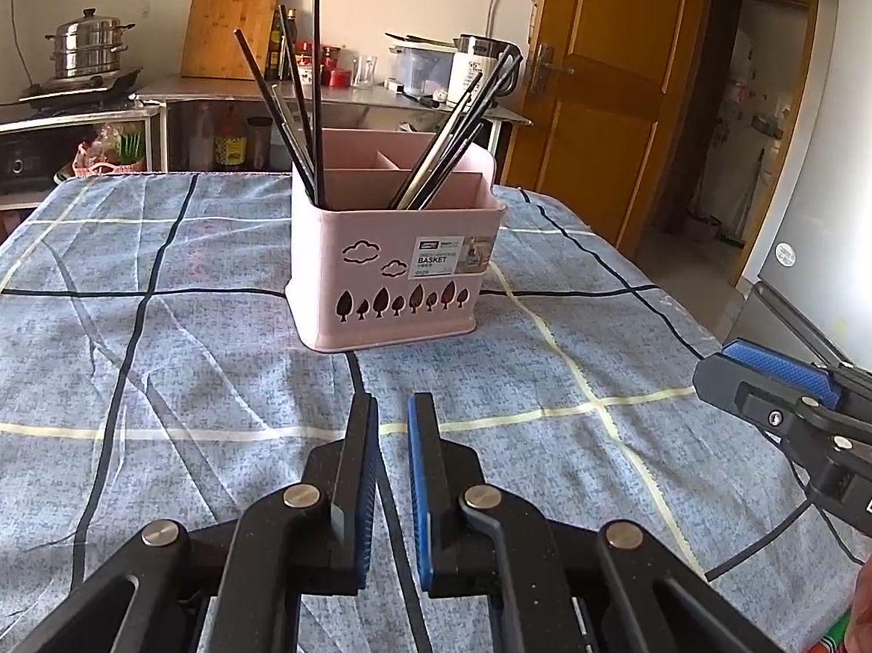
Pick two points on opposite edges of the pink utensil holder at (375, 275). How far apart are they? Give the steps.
Physical span ≈ 17.4 cm
Edges: (389, 343), (402, 133)
Span in the image = √((402 − 389)² + (343 − 133)²) = 210 px
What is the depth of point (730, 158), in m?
2.87
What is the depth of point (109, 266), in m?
0.37
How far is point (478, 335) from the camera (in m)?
0.37
